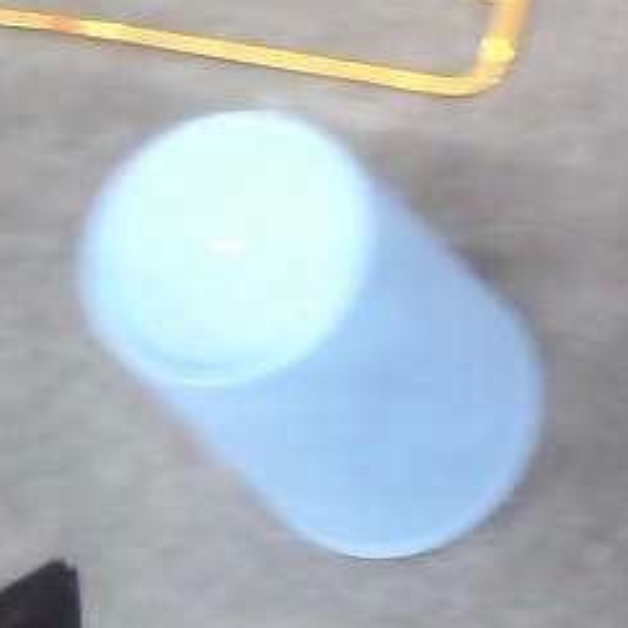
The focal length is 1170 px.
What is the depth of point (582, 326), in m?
0.309
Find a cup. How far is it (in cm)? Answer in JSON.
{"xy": [262, 282], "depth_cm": 21.1}
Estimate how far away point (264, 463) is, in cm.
24.3
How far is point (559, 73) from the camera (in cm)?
33.7
